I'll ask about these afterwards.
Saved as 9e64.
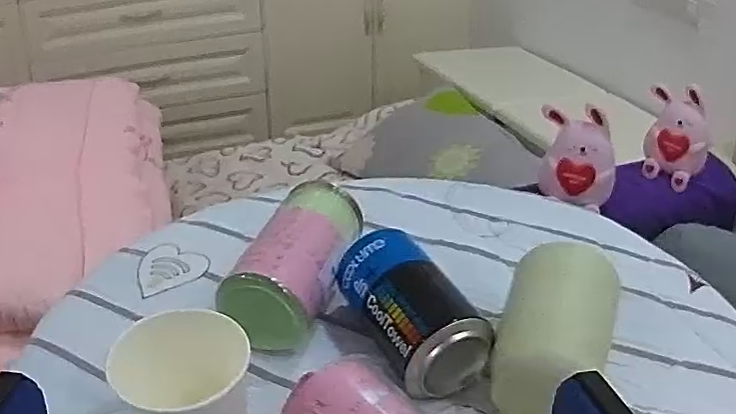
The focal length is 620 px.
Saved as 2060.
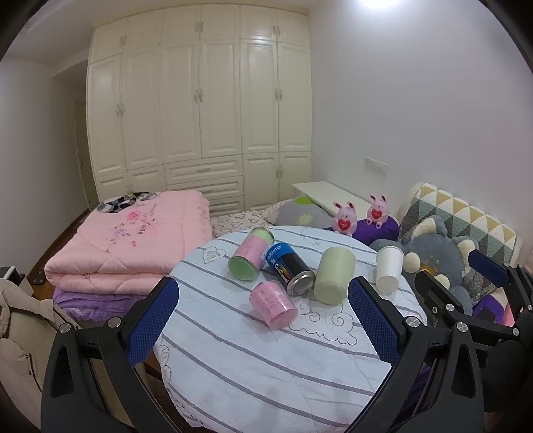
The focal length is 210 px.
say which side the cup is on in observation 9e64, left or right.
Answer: left
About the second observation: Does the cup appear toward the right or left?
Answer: right
